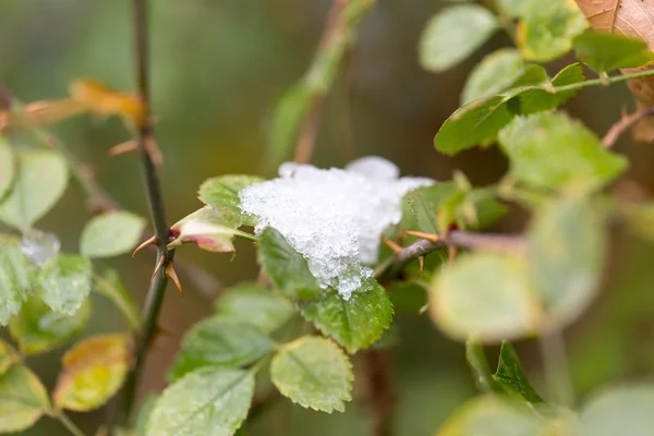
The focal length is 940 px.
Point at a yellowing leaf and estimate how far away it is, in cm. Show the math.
Pixel: (92, 373)
Edges: (60, 408), (124, 335)
Span in the image = √((124 − 60)² + (408 − 335)²) = 97 px
Physical span ≈ 2.8 cm
Distance from the camera = focal length × physical span ÷ span in the image = 940 × 2.8 ÷ 97 = 27.1 cm
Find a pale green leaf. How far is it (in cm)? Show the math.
Pixel: (567, 256)
Edges: (561, 326), (569, 197)
Span in the image = √((569 − 561)² + (326 − 197)²) = 129 px
Physical span ≈ 2.1 cm
Distance from the camera = focal length × physical span ÷ span in the image = 940 × 2.1 ÷ 129 = 15.3 cm
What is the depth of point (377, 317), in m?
0.217
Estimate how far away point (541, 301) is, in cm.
15.6
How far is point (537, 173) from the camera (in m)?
0.164
